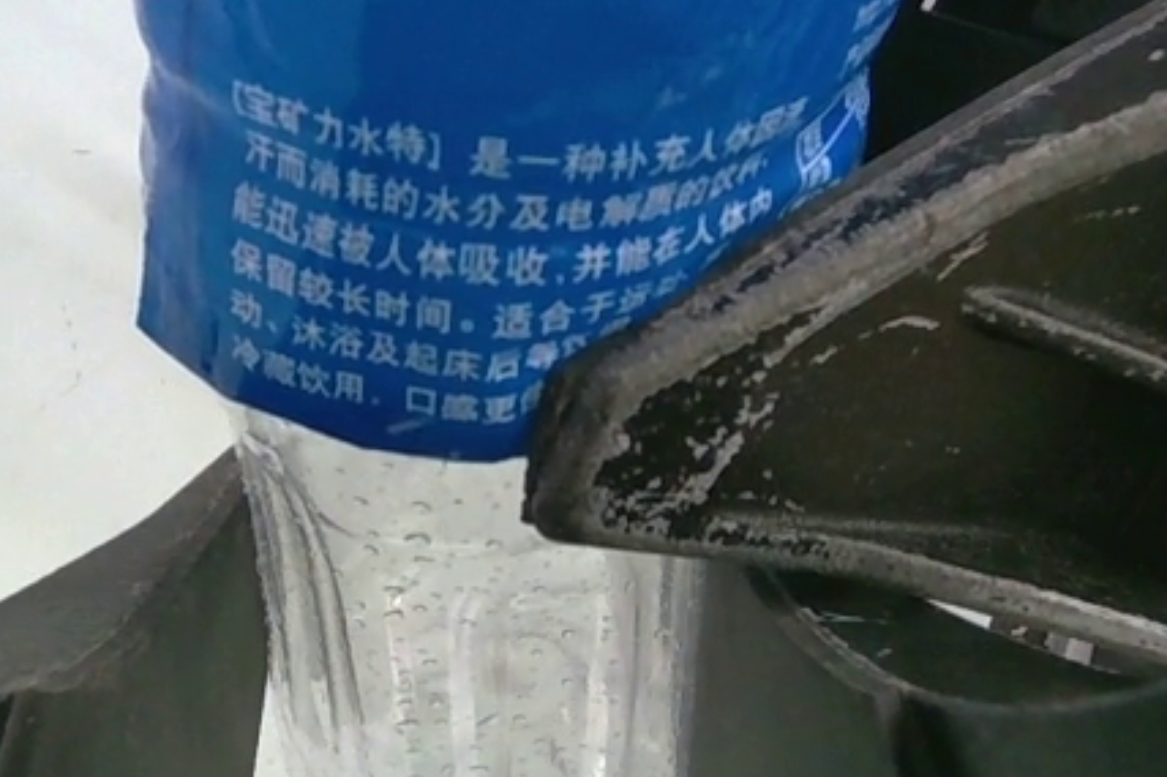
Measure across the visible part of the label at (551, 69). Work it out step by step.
Physical size ≈ 4.8 cm
Edges: (154, 69), (865, 69)
Size in the image = 865 - 154 = 711 px
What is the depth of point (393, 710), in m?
0.120
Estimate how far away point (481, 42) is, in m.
0.062
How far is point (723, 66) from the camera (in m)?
0.064
